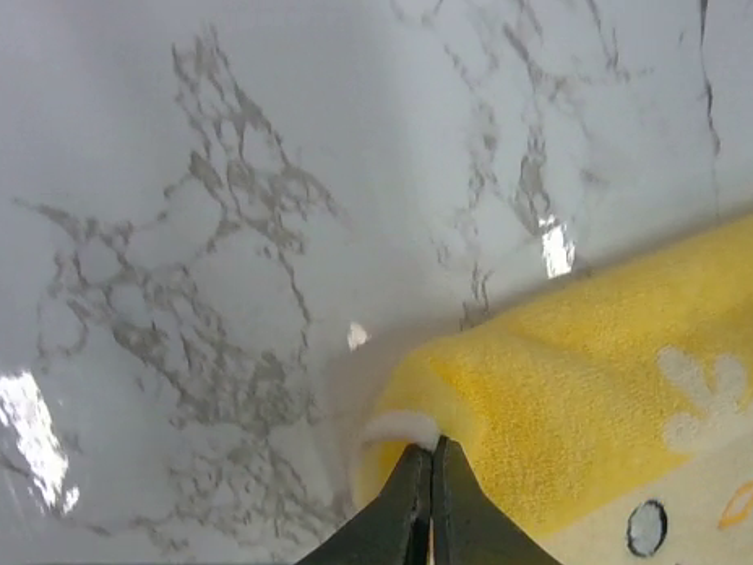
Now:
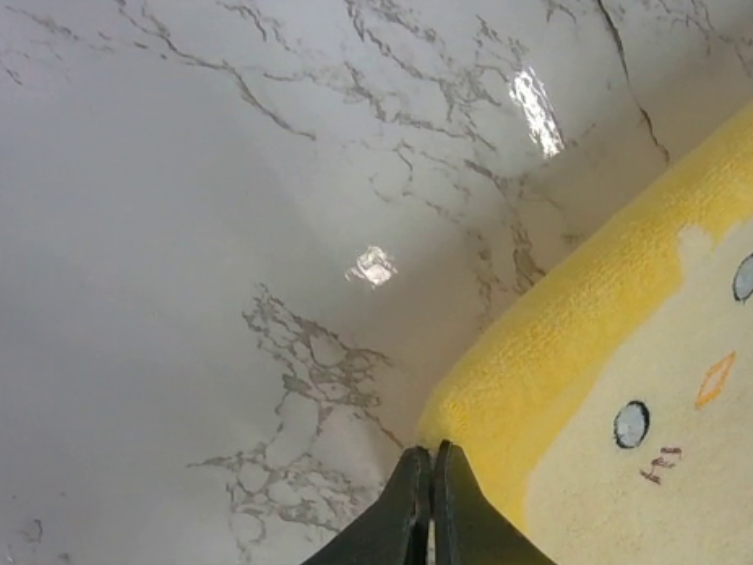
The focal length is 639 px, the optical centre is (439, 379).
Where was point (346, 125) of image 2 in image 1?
out of view
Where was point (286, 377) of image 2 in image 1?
[195, 157]
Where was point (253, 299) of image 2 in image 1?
[193, 39]
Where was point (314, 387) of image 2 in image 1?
[225, 188]
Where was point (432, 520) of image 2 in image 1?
on the gripper
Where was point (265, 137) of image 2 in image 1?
out of view
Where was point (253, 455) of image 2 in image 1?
[111, 234]
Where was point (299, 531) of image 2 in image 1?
[130, 368]
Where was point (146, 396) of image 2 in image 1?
out of view
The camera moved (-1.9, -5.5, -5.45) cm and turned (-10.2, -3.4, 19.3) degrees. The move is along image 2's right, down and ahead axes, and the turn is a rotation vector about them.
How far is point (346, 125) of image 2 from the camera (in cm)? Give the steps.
In image 1: out of view, so can't triangulate
Estimated depth ≈ 18.7 cm
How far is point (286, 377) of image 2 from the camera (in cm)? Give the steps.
In image 1: (195, 157)
Lens distortion: small
With the camera's turn undone = (195, 157) rotated by (10.2, 3.4, -19.3) degrees = (141, 124)
Disparity in y = 124 - 377 = -253 px
Pixels from centre = 124 - 379 = -255 px
Depth = (focal length · move down - pixels from centre · move ahead) / disparity = (639 · (-5.5) - (-255) · (-5.45)) / (-253) = (-3514.5 - 1389.75) / (-253) = -4904.25 / (-253) = 19.4 cm
